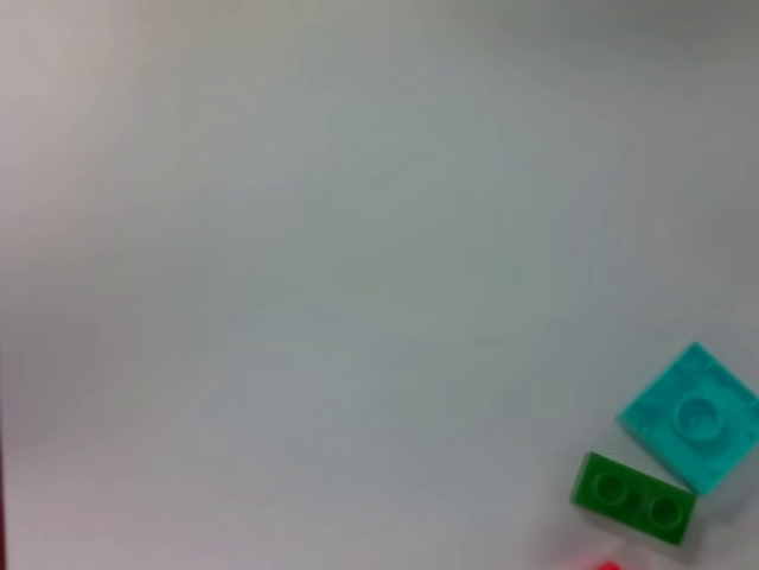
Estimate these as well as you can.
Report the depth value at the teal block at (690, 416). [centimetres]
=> Estimated at 21.5 centimetres.
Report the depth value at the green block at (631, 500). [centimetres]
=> Estimated at 21.0 centimetres.
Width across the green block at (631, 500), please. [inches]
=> Maybe 0.6 inches.
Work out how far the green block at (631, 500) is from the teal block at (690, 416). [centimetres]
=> Approximately 3.1 centimetres.
